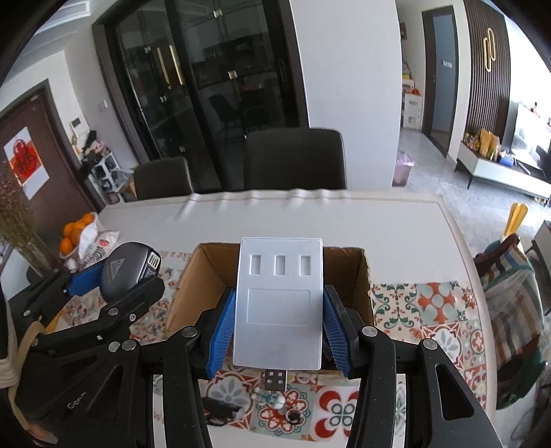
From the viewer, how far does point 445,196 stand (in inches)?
59.92

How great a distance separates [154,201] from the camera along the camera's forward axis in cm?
73.6

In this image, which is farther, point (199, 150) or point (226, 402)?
point (199, 150)

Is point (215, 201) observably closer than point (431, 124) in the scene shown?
Yes

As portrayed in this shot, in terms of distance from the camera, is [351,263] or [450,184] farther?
[450,184]

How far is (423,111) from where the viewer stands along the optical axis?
7.699 ft

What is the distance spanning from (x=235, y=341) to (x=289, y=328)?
31 mm

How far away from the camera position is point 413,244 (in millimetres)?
415

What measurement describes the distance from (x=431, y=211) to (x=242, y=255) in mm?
568

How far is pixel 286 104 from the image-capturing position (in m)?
1.203

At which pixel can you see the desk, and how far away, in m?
[395,224], 0.463 m

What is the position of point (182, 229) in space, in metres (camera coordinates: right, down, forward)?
(-0.285, -0.024, 0.582)

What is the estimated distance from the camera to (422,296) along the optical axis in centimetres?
33.1

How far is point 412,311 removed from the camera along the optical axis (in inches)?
12.58

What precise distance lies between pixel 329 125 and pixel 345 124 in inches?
4.30

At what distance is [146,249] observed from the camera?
0.430 ft

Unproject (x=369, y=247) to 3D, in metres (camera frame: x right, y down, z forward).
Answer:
(0.199, 0.022, 0.435)

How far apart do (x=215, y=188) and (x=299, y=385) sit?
75.67 inches
